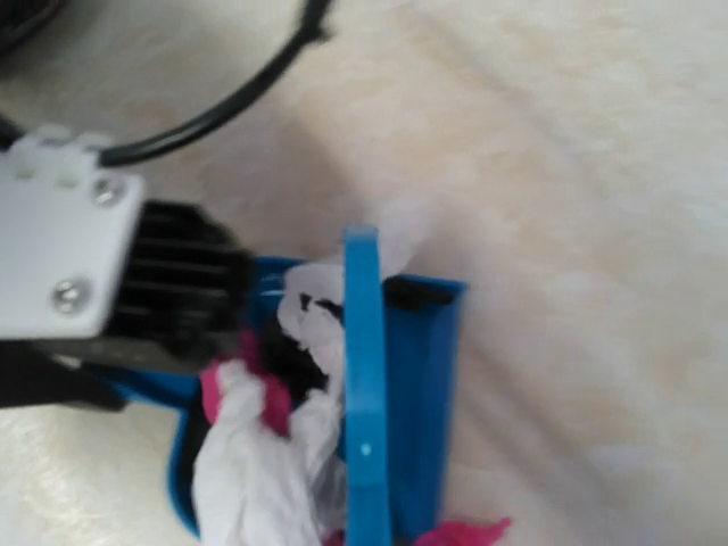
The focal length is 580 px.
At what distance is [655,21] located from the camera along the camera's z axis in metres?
0.327

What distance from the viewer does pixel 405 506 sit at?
0.742 ft

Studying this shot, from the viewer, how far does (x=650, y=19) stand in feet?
1.073

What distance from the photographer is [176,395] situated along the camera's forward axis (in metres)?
0.218

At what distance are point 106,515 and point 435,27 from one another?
0.981 feet

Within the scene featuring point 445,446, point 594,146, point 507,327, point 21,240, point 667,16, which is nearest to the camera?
point 21,240

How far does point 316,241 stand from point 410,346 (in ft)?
0.211

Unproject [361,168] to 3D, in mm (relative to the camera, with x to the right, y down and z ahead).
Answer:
(1, -51, 281)

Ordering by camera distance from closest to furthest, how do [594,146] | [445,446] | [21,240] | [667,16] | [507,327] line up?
[21,240] → [445,446] → [507,327] → [594,146] → [667,16]

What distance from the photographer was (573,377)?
0.251 m

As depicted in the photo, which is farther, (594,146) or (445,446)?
(594,146)

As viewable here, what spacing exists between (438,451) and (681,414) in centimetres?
11.9

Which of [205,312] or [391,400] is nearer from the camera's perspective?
[205,312]

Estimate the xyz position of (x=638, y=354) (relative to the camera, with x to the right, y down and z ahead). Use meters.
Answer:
(0.132, 0.038, 0.256)

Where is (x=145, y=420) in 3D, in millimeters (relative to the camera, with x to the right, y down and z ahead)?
(-92, 63, 236)

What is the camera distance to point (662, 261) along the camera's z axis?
0.272m

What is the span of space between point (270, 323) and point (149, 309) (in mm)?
128

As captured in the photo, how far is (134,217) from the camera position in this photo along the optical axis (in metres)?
0.117

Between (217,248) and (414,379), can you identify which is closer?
(217,248)

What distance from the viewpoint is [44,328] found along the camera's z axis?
10.5 cm

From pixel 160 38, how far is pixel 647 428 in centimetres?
32.4

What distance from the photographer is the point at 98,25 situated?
30.8cm

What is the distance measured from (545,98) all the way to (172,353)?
0.851 feet
